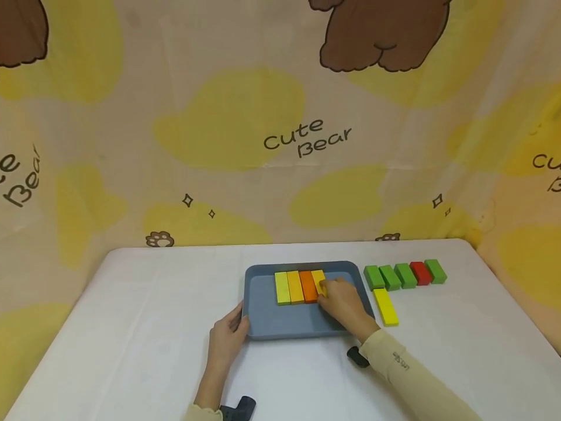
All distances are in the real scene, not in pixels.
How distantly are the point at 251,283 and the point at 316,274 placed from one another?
162 mm

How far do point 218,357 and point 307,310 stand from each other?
214mm

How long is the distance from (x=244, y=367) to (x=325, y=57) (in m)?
0.641

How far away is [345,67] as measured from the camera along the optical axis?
486mm

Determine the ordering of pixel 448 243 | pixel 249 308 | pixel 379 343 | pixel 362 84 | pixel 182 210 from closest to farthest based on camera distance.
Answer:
1. pixel 379 343
2. pixel 362 84
3. pixel 249 308
4. pixel 182 210
5. pixel 448 243

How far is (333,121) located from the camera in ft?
1.819

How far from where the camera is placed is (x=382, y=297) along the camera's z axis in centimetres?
63.2

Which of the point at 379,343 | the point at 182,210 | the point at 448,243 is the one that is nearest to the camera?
the point at 379,343

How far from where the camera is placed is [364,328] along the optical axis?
18.89 inches

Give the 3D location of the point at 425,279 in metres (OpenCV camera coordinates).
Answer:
(0.349, 0.185, 0.657)

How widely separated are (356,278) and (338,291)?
136 mm

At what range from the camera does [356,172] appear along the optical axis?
634mm

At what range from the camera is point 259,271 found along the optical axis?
0.687 m

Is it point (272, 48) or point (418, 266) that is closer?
point (272, 48)

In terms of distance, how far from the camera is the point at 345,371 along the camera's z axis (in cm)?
50.8

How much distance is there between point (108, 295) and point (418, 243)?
0.805m

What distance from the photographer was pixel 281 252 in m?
0.744

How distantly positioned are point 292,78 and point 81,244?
2.020 feet

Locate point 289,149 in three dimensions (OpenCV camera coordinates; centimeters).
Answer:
(2.0, -14.4, 58.9)

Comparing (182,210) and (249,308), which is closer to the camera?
(249,308)

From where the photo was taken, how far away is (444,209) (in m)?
0.739

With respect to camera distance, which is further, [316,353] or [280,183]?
[280,183]

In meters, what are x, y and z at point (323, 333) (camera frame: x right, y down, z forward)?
(0.090, 0.285, 0.575)
